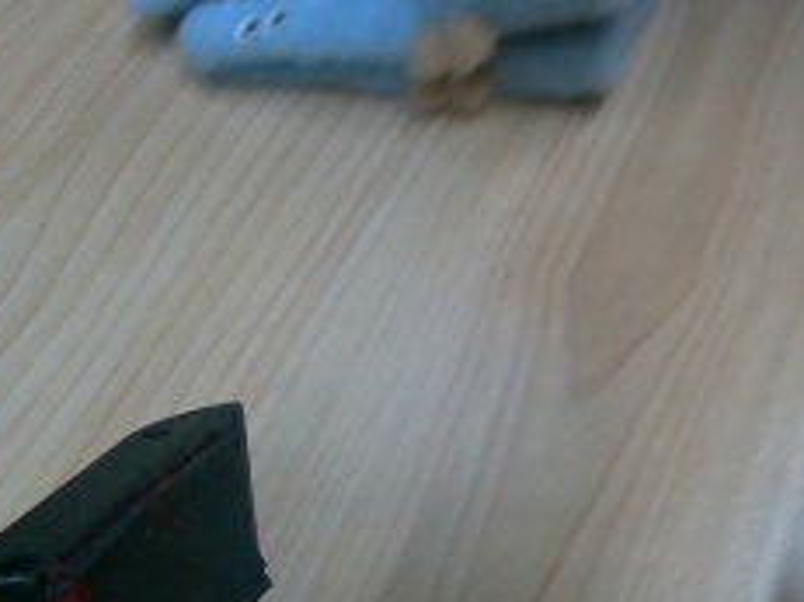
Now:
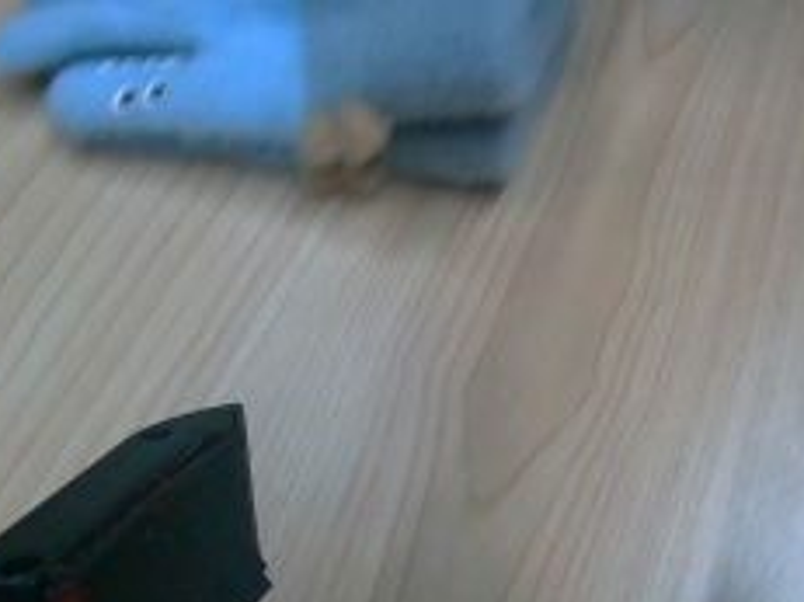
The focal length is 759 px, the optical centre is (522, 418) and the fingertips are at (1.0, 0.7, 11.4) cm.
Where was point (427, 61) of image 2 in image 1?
out of view
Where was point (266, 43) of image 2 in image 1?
out of view
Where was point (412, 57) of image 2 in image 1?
out of view
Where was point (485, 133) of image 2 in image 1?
[587, 39]
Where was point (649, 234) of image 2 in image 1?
[750, 140]
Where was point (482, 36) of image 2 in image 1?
out of view
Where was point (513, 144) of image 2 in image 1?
[615, 49]
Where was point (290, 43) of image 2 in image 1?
out of view
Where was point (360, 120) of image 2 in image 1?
[467, 30]
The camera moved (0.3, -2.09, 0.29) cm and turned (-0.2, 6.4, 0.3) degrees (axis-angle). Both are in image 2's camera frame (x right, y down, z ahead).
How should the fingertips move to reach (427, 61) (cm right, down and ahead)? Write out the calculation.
Match in image 1: out of view, so can't triangulate
Estimated depth ≈ 13.8 cm
Right of the camera = (x − centre x) × depth ÷ focal length = (427 − 522) × 13.8 ÷ 759 = -1.7 cm
Down from the camera = (y − centre y) × depth ÷ focal length = (61 − 418) × 13.8 ÷ 759 = -6.5 cm
From the fingertips = (right, down, depth) − fingertips = (-1.7, -6.5, 13.8) − (1.0, 0.7, 11.4) = (-2.7, -7.2, 2.4) cm
Between the fingers? no
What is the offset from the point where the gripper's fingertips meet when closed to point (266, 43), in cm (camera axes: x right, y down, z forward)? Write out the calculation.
Match in image 1: out of view, so can't triangulate
Estimated depth ≈ 15.5 cm
Right of the camera = (x − centre x) × depth ÷ focal length = (266 − 522) × 15.5 ÷ 759 = -5.2 cm
Down from the camera = (y − centre y) × depth ÷ focal length = (43 − 418) × 15.5 ÷ 759 = -7.7 cm
From the fingertips = (right, down, depth) − fingertips = (-5.2, -7.7, 15.5) − (1.0, 0.7, 11.4) = (-6.2, -8.4, 4.1) cm
Between the fingers? no
